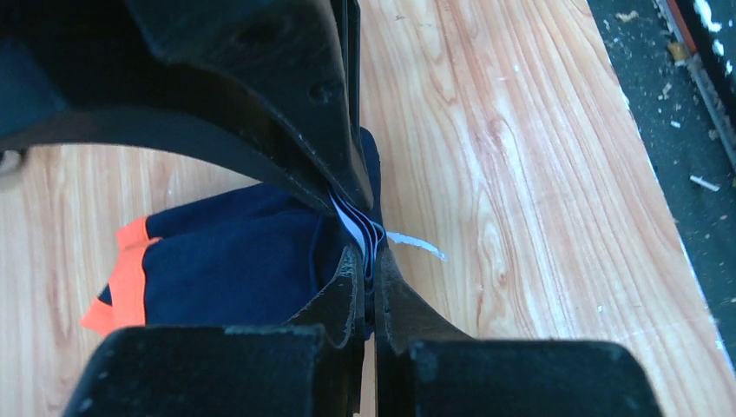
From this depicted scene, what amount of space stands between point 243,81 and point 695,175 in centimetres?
20.4

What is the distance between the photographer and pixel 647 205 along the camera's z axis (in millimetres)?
161

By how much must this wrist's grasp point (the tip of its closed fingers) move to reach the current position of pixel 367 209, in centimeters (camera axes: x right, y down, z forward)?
(-0.2, -1.8, 0.0)

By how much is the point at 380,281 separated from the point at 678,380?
0.451 ft

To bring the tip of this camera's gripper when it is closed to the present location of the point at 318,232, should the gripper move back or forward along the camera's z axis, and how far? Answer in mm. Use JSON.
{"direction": "forward", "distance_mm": 40}

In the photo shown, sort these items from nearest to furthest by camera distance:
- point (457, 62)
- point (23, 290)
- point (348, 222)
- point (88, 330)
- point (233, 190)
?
1. point (348, 222)
2. point (457, 62)
3. point (233, 190)
4. point (88, 330)
5. point (23, 290)

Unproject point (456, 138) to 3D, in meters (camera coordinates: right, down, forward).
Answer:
(0.041, -0.037, 0.190)

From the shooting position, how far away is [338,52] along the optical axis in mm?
71

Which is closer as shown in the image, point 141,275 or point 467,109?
point 467,109

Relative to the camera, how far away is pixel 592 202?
0.17 meters

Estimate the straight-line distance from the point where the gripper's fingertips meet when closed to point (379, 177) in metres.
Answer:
0.06

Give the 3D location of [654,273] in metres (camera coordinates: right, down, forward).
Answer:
(0.118, 0.026, 0.157)

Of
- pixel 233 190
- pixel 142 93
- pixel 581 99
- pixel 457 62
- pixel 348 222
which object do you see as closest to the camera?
pixel 142 93

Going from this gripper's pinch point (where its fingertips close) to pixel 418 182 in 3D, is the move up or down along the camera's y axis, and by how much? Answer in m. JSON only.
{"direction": "up", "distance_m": 0.032}

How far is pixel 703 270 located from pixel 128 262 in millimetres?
298

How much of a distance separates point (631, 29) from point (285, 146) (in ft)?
0.63

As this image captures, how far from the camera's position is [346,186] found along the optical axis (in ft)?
0.42

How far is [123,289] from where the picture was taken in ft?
0.70

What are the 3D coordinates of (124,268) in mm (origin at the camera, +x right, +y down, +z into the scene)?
(-147, 33, 218)

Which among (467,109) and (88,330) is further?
(88,330)

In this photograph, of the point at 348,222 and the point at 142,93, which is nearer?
the point at 142,93

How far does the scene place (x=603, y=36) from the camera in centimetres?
19.4

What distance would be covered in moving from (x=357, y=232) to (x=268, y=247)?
0.07 m

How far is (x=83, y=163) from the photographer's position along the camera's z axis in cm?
26.8

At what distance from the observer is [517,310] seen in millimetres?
171

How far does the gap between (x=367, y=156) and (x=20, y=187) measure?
28.4cm

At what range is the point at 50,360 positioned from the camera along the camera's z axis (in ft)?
0.83
